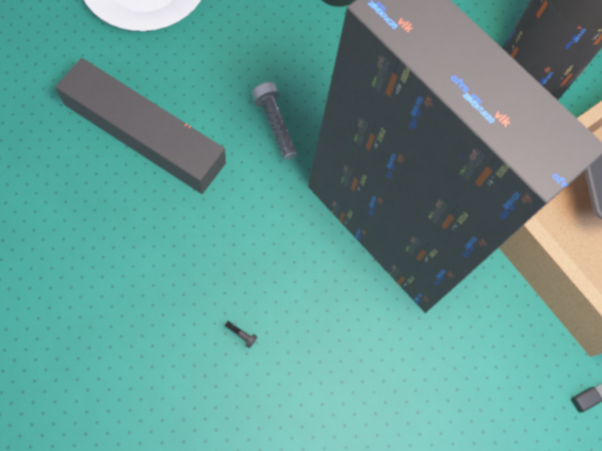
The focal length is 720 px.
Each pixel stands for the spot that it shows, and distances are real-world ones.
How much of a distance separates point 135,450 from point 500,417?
0.363 meters

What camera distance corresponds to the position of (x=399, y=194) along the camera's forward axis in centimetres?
62.2

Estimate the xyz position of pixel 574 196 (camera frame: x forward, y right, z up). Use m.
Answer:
(0.814, 0.301, 0.031)

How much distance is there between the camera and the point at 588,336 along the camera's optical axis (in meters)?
0.737

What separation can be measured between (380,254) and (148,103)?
0.963 ft

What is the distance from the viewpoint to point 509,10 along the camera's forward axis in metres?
0.893

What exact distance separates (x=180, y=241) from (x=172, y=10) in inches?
11.07

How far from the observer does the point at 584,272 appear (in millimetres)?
785

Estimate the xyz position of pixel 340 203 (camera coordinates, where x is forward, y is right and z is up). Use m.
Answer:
(0.748, 0.040, 0.023)

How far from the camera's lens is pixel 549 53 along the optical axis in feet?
2.476

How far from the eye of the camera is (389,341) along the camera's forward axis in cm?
74.7

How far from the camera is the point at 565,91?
0.833 metres

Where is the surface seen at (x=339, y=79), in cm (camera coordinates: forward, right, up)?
(57.3, 3.0, 11.4)

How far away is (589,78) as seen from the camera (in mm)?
869

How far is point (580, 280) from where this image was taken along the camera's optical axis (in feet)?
2.312
